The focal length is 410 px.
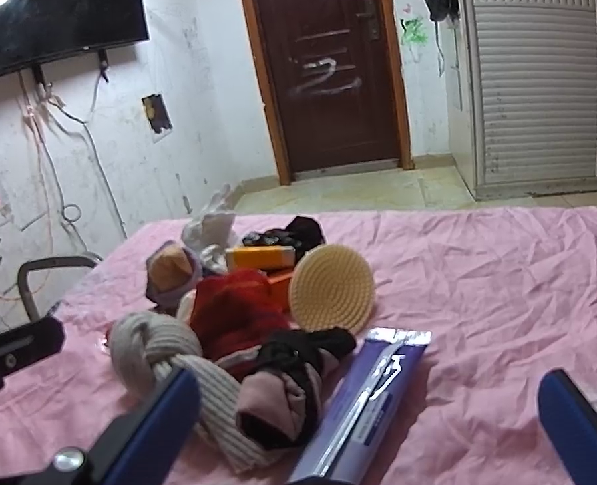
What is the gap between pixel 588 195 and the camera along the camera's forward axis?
5.942 feet

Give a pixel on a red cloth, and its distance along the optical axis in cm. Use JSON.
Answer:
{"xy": [238, 309], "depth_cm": 27.1}

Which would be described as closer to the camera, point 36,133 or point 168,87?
point 36,133

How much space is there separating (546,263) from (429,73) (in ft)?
7.677

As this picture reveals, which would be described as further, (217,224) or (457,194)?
(457,194)

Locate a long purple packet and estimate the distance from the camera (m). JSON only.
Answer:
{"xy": [364, 410], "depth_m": 0.194}

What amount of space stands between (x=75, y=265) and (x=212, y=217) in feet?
1.227

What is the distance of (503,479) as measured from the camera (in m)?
0.156

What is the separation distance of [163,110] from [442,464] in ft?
6.662

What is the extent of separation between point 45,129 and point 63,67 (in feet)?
0.819

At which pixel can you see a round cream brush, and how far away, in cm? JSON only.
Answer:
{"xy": [333, 290], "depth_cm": 29.2}

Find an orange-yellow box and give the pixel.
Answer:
(260, 259)

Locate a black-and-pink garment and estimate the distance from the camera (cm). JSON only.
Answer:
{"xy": [287, 383], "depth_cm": 19.9}

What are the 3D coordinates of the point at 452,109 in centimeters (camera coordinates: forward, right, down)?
(219.2, 87.1, -78.7)

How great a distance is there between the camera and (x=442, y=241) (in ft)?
1.166

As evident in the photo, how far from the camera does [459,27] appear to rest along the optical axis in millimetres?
1666

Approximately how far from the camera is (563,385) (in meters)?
0.089

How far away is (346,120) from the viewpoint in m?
2.571

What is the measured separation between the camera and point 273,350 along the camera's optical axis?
0.219 metres

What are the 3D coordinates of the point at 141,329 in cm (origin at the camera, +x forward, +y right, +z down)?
(23.5, -9.8, 5.1)

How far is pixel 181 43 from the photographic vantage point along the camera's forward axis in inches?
81.99

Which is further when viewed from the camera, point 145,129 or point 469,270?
point 145,129
